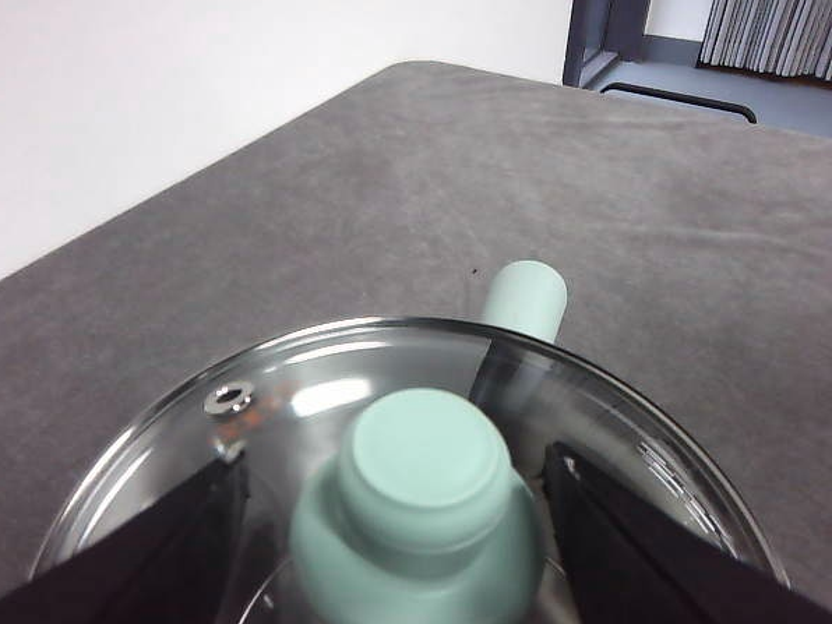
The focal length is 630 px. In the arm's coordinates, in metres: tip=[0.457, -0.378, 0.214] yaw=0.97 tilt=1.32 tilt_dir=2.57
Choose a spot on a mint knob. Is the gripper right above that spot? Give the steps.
Mint knob: pixel (420, 514)
Going straight down, the gripper lands at: (401, 465)
Offset right in the image ≈ 0.004 m
Offset up in the image ≈ -0.018 m
Image right, in the arm's axes = (cos(yaw), sin(yaw)) = (cos(0.97), sin(0.97)) = (0.565, 0.825)
Image up, in the arm's axes = (-sin(yaw), cos(yaw)) = (-0.825, 0.565)
Move = offset right × image right + offset up × image up = 0.004 × (0.565, 0.825) + (-0.018) × (-0.825, 0.565) = (0.017, -0.007) m
Goal = tip + move = (0.457, -0.378) + (0.017, -0.007) = (0.474, -0.385) m
Distance to move = √(0.017² + (-0.007)²) = 0.018 m
Lined up (within 0.02 m)? 0.018 < 0.02, so yes
